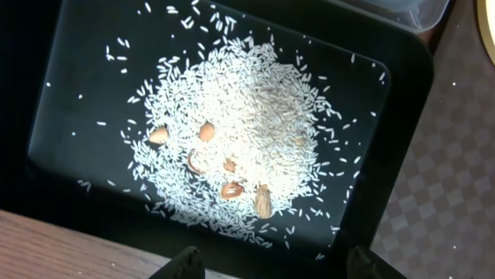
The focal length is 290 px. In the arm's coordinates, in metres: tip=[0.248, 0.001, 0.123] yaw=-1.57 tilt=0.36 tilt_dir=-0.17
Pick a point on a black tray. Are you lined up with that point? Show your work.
Black tray: at (33, 189)
Going straight down, the gripper lands at: (262, 186)
Error right in the image ~ -0.170 m
Error up in the image ~ -0.002 m
Image right, in the arm's axes = (cos(yaw), sin(yaw)) = (cos(-1.57), sin(-1.57)) = (0.001, -1.000)
Image up, in the arm's axes = (-sin(yaw), cos(yaw)) = (1.000, 0.001)
Move = error right * image right + error up * image up = -0.170 * (0.001, -1.000) + (-0.002) * (1.000, 0.001) = (-0.002, 0.170) m
New position = tip + move = (0.248, 0.001) + (-0.002, 0.170) = (0.246, 0.171) m
Distance to move = sqrt((-0.002)**2 + 0.170**2) = 0.170 m
Lined up (within 0.02 m)? 0.170 >= 0.02, so no
